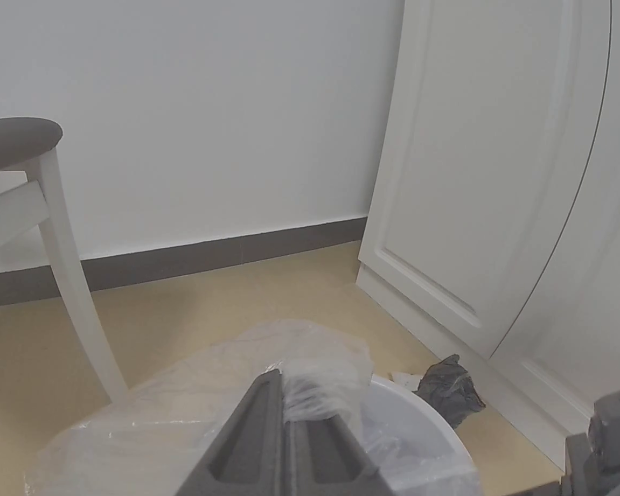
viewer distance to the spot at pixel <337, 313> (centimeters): 67.9
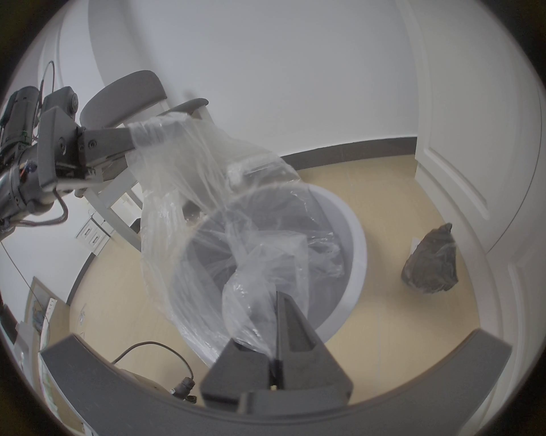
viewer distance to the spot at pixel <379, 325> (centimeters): 20.7
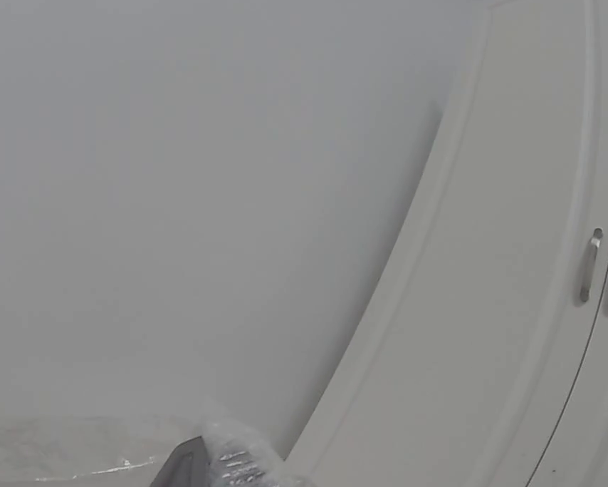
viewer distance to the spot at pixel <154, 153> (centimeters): 65.4
